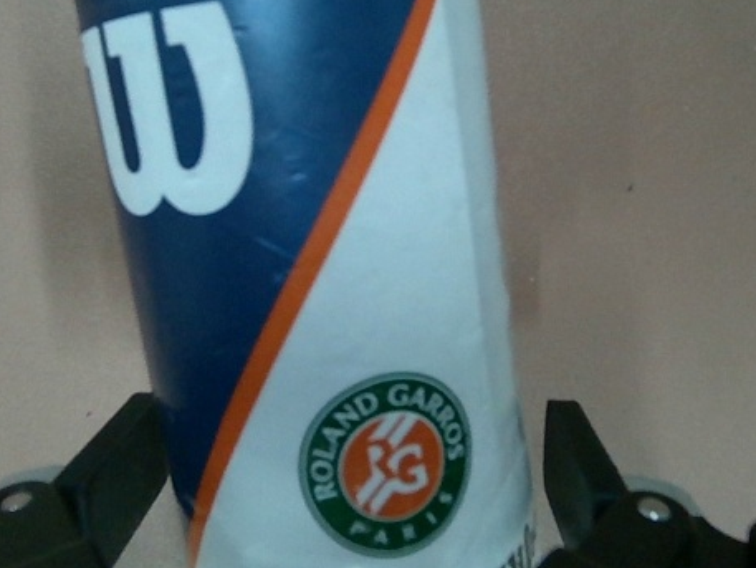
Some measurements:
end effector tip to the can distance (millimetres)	115
